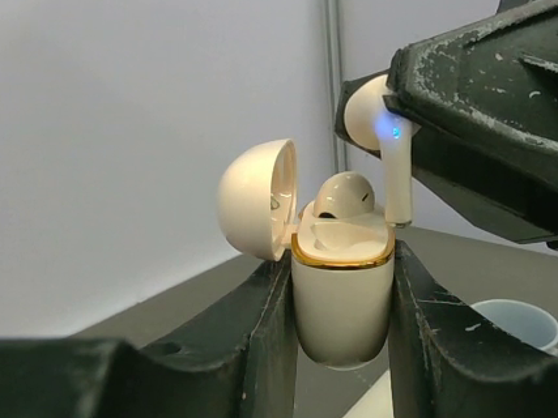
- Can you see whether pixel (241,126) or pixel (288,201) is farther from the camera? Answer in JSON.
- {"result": "pixel (241,126)"}
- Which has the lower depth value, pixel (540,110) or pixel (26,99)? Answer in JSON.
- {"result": "pixel (540,110)"}
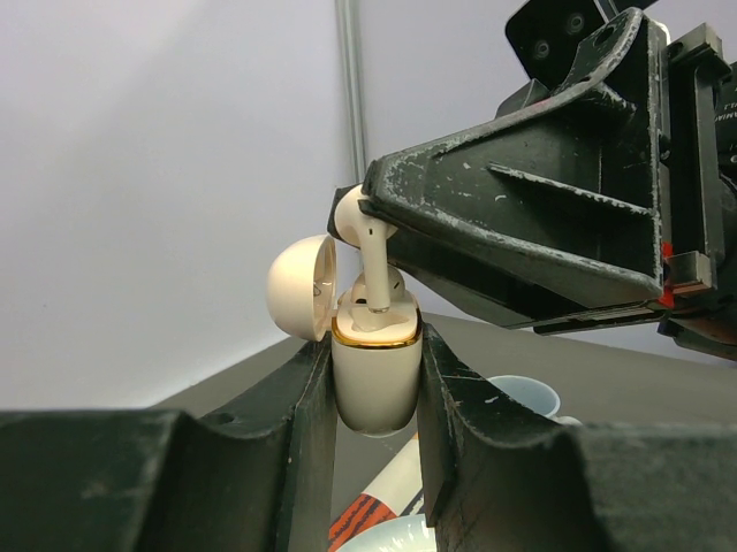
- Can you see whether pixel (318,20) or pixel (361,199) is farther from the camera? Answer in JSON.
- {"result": "pixel (318,20)"}
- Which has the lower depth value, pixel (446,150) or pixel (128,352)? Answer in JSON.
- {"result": "pixel (446,150)"}
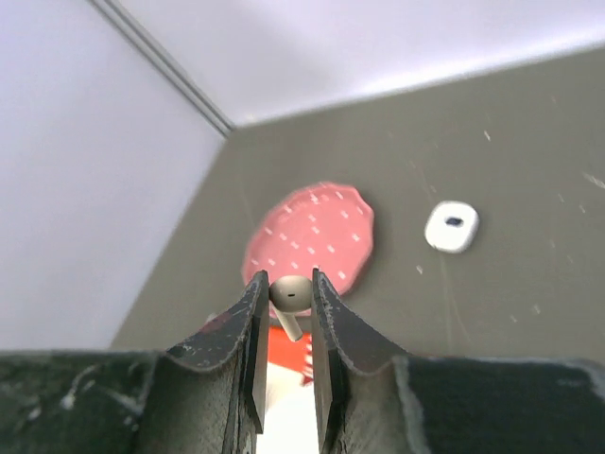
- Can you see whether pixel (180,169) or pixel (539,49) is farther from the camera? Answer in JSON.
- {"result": "pixel (180,169)"}
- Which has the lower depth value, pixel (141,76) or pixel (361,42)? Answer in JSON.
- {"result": "pixel (361,42)"}
